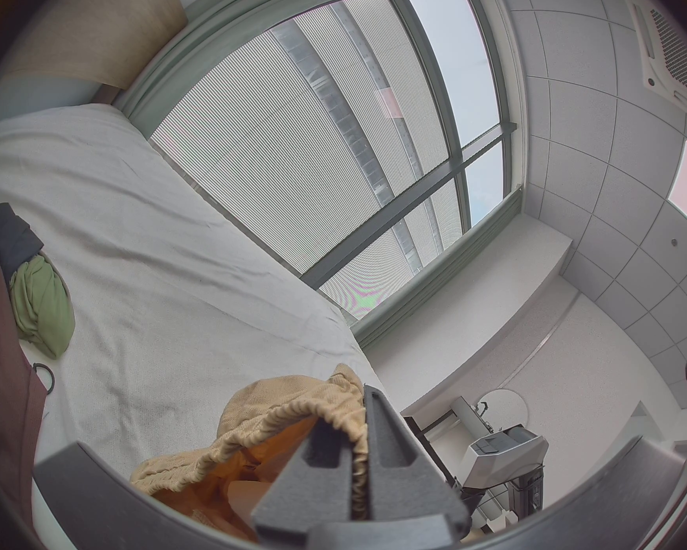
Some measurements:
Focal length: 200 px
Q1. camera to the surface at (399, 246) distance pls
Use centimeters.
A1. It's 172.6 centimeters away.

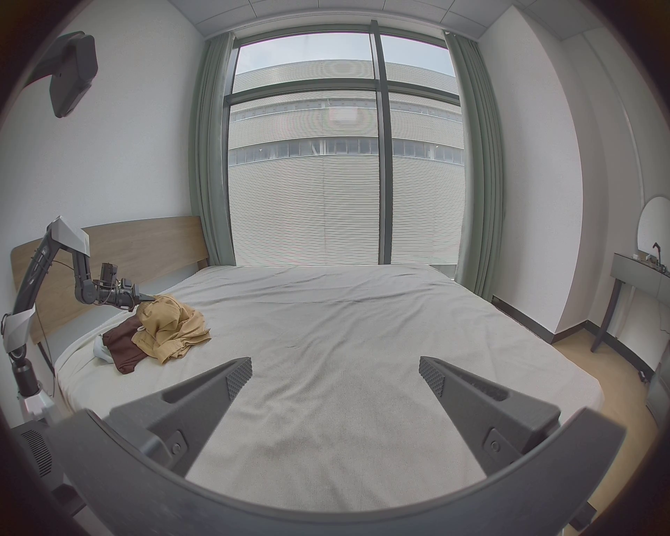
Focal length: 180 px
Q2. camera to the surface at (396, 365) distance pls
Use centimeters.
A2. It's 43.6 centimeters away.

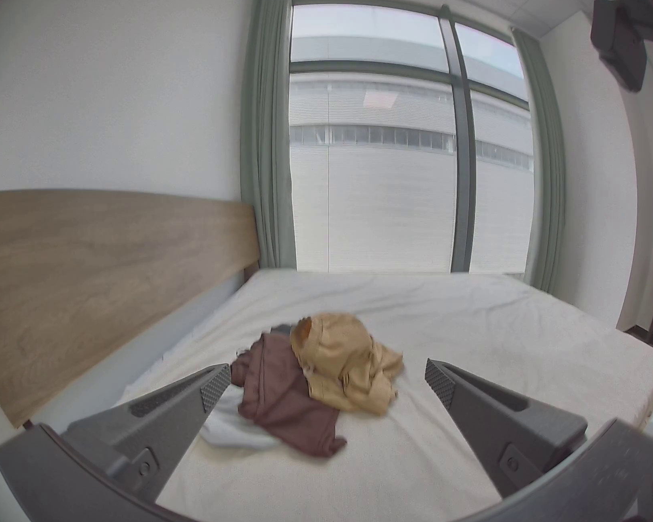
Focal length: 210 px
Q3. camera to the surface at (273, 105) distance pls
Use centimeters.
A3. It's 121.2 centimeters away.

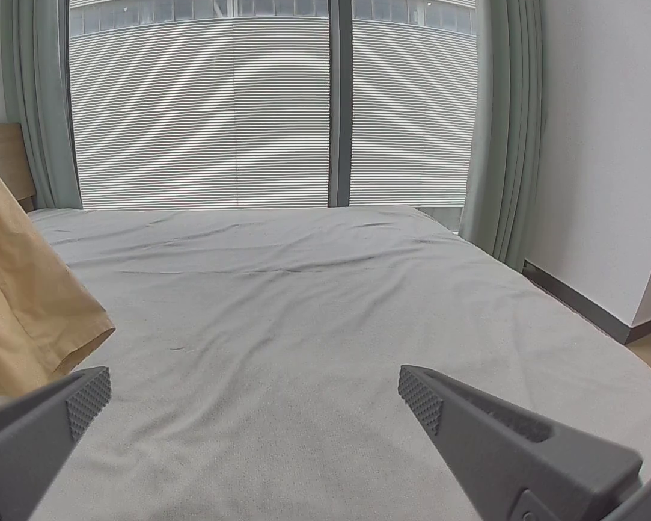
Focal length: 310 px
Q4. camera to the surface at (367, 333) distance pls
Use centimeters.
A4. It's 62.0 centimeters away.

